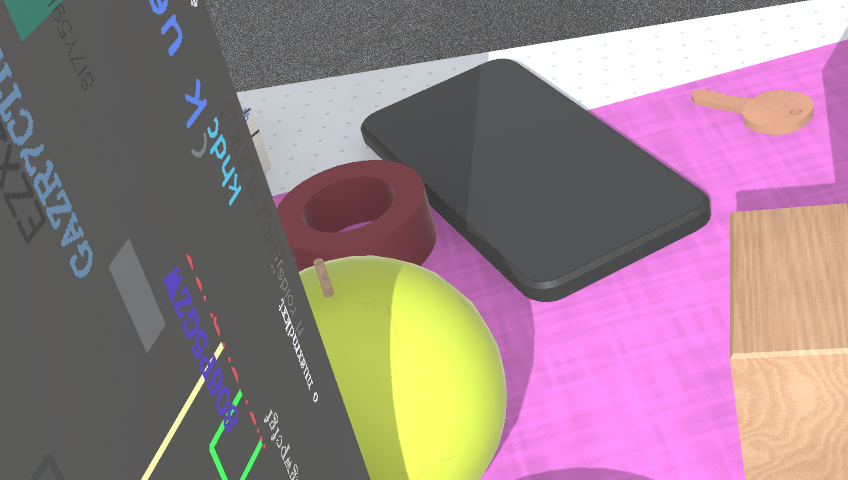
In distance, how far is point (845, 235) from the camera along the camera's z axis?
345 millimetres

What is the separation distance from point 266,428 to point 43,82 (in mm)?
85

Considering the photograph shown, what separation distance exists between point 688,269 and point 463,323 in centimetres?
11.2

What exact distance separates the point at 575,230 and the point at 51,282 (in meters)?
0.271

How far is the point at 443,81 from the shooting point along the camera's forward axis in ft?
1.771

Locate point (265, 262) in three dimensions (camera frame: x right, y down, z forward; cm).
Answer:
(-2.8, 0.4, 24.8)

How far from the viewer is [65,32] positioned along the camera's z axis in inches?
7.56

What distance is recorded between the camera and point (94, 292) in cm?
19.8

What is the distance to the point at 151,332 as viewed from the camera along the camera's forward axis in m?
0.212

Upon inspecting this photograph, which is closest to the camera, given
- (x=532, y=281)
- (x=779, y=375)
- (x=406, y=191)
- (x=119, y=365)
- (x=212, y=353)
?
(x=119, y=365)

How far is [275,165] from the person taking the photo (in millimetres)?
538

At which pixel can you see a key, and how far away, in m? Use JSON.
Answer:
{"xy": [763, 109], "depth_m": 0.482}

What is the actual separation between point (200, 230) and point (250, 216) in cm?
1.8

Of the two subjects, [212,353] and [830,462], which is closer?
[212,353]

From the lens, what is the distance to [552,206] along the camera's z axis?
455 mm

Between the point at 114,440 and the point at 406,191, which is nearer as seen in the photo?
the point at 114,440

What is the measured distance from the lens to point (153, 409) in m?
0.212

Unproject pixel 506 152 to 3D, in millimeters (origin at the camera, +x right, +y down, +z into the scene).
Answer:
(29, -31, 488)
